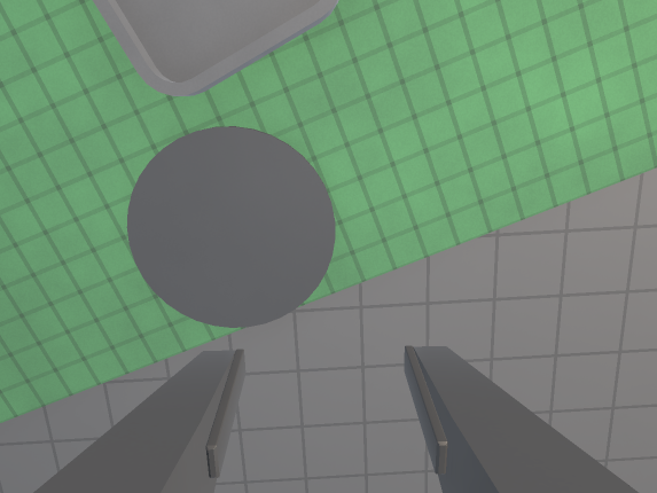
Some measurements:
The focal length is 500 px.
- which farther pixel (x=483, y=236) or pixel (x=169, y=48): pixel (x=483, y=236)
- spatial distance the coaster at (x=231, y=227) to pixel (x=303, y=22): 90 millimetres
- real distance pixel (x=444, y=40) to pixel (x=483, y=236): 88 millimetres
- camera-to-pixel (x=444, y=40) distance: 208 millimetres
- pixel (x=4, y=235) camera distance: 222 millimetres
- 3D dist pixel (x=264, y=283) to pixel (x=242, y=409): 72 millimetres
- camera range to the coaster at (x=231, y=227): 222 millimetres
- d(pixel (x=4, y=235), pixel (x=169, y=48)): 113 millimetres
